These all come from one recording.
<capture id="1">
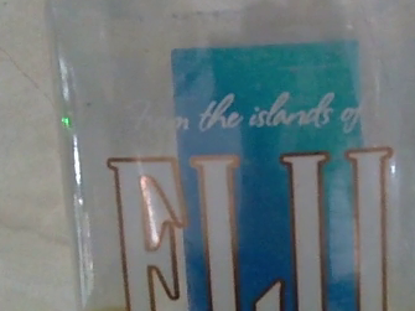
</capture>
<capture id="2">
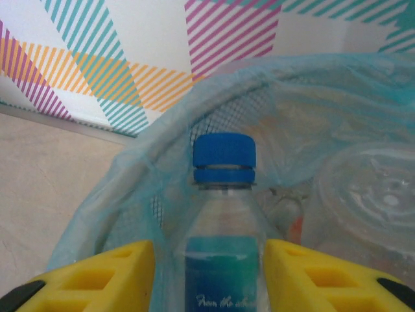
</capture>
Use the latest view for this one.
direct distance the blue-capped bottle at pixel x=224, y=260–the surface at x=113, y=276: 4.6 centimetres
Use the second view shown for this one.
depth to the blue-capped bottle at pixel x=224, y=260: 9.8 centimetres
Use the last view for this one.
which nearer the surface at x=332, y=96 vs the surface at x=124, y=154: the surface at x=124, y=154
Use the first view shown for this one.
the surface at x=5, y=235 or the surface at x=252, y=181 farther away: the surface at x=5, y=235
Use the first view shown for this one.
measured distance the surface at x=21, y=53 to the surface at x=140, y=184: 8.1 centimetres
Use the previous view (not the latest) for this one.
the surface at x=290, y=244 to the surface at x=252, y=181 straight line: 1.0 centimetres
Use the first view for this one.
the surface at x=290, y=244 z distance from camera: 6.6 centimetres
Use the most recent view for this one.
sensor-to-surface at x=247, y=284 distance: 9.7 centimetres
